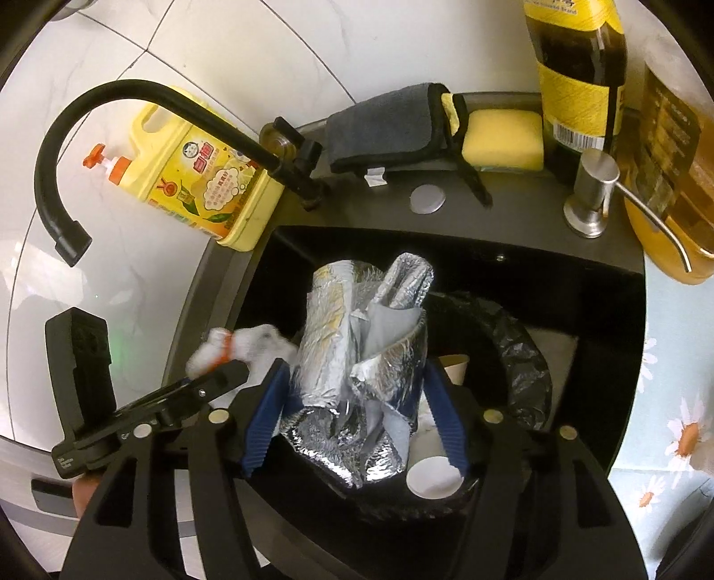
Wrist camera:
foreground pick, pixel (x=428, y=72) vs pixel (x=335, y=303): Pixel (x=335, y=303)
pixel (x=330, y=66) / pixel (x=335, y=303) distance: 26.6 centimeters
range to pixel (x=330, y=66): 21.3 centimeters
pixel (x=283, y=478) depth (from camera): 26.0 centimeters
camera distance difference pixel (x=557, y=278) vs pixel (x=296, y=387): 8.0 centimeters
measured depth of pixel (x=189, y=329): 34.8 centimeters
